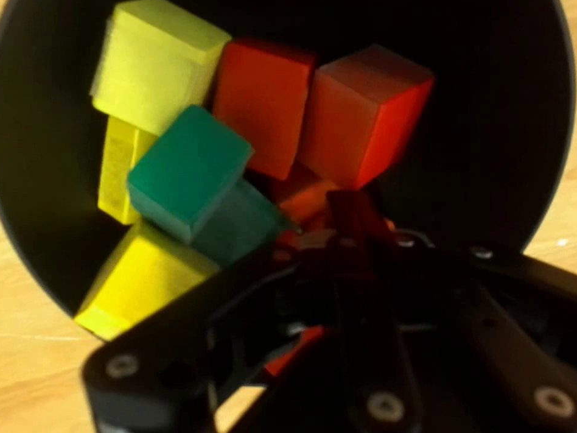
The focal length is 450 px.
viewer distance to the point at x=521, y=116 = 14.4 cm
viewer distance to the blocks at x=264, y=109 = 15.6 cm
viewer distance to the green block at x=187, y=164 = 14.1 cm
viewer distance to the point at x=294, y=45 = 17.2 cm
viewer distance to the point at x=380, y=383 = 7.2 cm
